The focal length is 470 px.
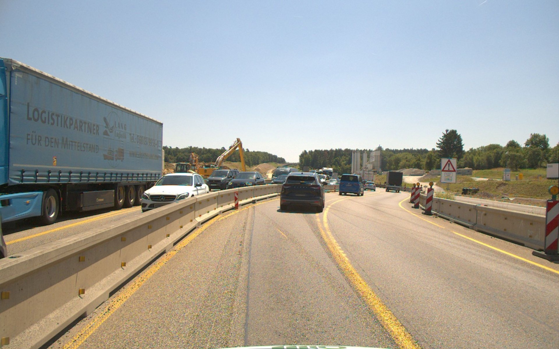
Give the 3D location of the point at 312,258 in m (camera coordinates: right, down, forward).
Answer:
(0.51, 1.51, 8.57)

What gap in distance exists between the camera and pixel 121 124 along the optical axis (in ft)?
61.6

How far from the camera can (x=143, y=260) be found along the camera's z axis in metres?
7.25

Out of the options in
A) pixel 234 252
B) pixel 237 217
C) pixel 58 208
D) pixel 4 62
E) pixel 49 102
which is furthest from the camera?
pixel 237 217

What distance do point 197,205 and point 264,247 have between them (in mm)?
4465

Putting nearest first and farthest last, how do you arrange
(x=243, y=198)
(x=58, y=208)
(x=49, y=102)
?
(x=49, y=102) → (x=58, y=208) → (x=243, y=198)

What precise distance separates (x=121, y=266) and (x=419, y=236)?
8.61 m

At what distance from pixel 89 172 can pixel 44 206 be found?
9.60ft

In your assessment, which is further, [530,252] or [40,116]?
[40,116]

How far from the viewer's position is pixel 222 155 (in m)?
74.8

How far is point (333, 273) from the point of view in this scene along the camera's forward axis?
7225mm

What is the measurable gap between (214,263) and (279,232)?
456cm

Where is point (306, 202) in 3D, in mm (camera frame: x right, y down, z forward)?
(889, 1178, 18598)

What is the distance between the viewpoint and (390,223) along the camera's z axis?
16100 mm

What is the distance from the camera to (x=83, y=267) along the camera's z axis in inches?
198

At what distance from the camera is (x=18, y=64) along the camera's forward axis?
11.6 m

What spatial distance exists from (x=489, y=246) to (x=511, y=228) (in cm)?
225

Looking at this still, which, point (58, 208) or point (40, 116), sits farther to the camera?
point (58, 208)

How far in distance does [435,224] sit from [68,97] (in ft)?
41.6

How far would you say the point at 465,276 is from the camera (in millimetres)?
7383

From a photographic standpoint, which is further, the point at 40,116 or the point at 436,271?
the point at 40,116

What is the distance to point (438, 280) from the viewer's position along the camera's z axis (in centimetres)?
709

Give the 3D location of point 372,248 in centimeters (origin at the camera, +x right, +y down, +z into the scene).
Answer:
(187, 155, 993)
